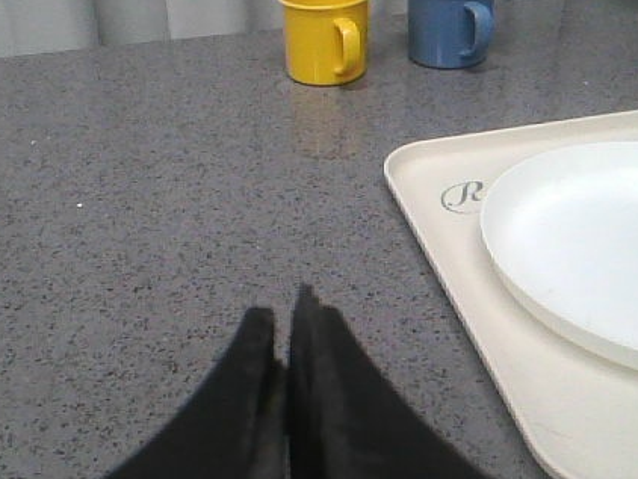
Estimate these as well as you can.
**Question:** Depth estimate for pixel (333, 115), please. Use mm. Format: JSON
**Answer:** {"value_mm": 544}

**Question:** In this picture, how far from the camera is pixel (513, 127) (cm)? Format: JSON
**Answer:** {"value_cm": 51.8}

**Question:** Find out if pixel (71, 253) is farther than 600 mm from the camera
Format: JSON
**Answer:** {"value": false}

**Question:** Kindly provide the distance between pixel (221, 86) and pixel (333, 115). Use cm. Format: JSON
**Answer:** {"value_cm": 10.9}

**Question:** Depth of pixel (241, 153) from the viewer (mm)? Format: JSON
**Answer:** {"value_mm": 502}

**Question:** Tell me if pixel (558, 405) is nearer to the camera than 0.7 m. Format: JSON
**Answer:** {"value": true}

